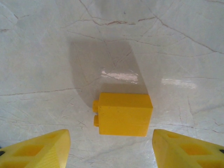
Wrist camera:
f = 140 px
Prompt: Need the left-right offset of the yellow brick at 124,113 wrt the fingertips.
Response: 10 millimeters to the right

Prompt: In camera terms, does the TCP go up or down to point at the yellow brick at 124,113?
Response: up

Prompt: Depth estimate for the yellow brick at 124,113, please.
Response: approximately 98 millimeters

